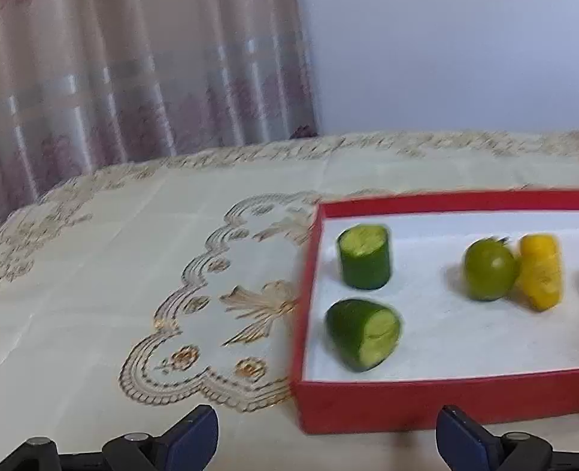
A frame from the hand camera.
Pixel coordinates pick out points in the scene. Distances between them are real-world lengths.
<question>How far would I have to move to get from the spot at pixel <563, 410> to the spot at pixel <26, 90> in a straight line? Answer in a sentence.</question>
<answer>Measured point to point, the spot at pixel <563, 410> and the spot at pixel <26, 90> are 0.962 meters apart.</answer>
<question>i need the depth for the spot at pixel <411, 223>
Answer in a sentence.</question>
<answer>The estimated depth of the spot at pixel <411, 223> from the camera is 0.326 meters.</answer>
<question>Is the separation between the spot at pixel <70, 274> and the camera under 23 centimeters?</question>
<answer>No</answer>
